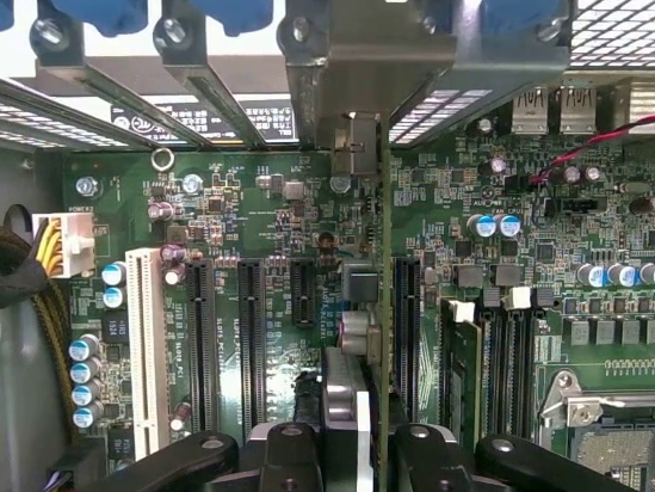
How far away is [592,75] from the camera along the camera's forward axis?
154 millimetres

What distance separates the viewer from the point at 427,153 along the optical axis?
0.187 metres

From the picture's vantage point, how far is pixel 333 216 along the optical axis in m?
0.188

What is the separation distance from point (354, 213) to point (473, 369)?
2.87 inches

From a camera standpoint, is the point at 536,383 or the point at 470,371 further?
the point at 536,383

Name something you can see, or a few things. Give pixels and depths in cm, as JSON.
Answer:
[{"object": "gpu", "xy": [358, 350], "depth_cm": 14.7}, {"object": "empty processor socket", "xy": [630, 432], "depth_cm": 19.6}, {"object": "white connector", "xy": [72, 244], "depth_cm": 16.5}, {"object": "green motherboard", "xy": [249, 211], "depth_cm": 18.6}]

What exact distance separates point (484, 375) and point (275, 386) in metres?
0.086

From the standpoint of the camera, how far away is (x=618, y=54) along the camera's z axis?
0.138m

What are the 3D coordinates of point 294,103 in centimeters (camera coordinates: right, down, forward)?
(-0.8, -3.3, 10.9)

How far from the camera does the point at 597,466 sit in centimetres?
19.7

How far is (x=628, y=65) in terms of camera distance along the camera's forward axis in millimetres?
149

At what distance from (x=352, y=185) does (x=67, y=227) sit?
0.106 m

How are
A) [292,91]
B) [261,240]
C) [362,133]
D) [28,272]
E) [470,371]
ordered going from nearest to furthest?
[292,91], [362,133], [28,272], [470,371], [261,240]

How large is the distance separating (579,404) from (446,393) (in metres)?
0.055

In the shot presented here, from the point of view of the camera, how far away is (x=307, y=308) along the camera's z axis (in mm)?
183

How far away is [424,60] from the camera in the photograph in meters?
0.078

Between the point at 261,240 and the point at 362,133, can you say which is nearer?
the point at 362,133

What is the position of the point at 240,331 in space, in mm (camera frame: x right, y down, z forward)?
(-35, 34, 188)
